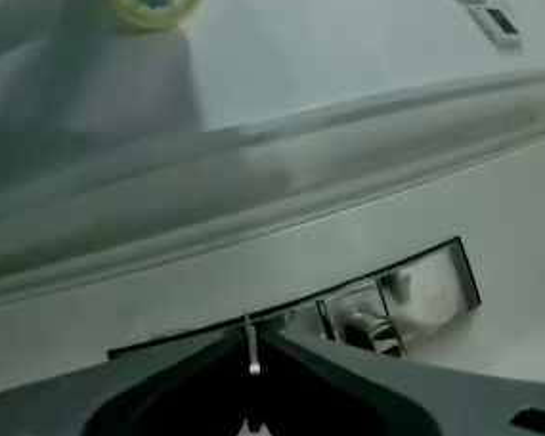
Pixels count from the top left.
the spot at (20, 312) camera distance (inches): 8.3
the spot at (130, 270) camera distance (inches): 9.2
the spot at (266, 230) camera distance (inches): 9.8
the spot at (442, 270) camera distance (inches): 9.5
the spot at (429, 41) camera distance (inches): 13.6
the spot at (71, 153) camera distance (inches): 10.4
